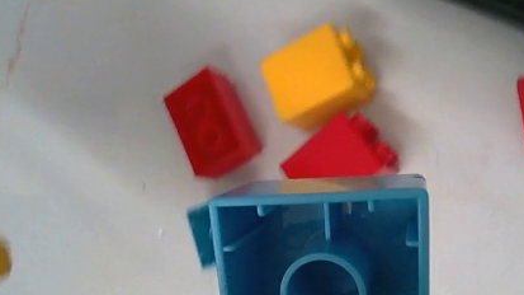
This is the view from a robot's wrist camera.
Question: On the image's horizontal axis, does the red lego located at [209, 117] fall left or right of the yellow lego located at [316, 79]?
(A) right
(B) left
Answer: B

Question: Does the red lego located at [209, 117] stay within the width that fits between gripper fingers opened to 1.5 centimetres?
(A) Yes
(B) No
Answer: B

